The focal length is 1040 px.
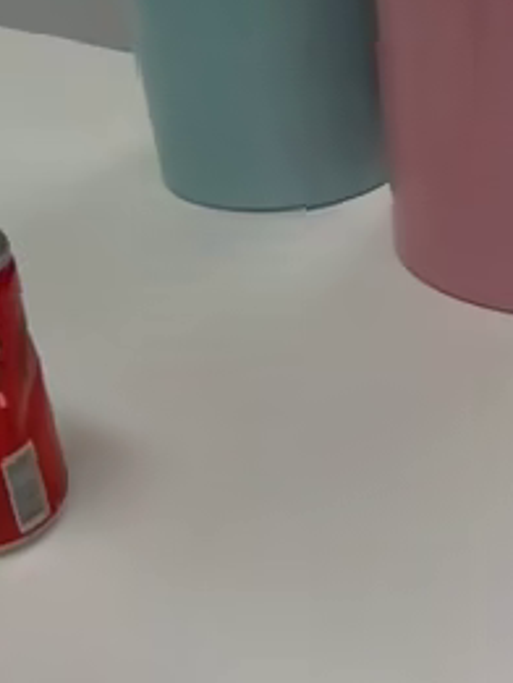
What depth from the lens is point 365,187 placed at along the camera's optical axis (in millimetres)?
560

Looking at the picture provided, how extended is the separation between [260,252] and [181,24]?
0.122 meters

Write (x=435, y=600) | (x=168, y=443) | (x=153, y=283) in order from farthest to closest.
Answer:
(x=153, y=283) > (x=168, y=443) > (x=435, y=600)

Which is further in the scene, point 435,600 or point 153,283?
point 153,283

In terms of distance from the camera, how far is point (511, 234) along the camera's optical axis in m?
0.427

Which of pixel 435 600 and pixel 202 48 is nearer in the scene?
pixel 435 600

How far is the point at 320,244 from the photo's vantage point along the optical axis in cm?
52.0

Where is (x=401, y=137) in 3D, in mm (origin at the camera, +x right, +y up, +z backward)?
(64, 91, -448)

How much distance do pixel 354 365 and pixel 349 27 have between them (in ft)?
0.602

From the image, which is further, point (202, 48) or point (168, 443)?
point (202, 48)

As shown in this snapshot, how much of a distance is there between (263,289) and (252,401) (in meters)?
0.087

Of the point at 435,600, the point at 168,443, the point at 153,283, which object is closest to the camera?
the point at 435,600

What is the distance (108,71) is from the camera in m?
0.779

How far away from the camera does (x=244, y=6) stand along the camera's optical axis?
48.9 cm

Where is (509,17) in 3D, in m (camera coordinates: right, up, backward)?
(0.094, 0.121, -0.372)

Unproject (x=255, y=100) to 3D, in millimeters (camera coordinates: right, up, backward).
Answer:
(-1, 124, -518)

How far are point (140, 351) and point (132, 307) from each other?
3.7cm

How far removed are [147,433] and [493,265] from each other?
0.162m

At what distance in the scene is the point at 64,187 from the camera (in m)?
0.607

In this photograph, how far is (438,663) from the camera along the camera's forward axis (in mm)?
307

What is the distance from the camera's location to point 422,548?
344 millimetres

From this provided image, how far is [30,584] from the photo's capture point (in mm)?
349

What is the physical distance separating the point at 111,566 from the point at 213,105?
265 mm
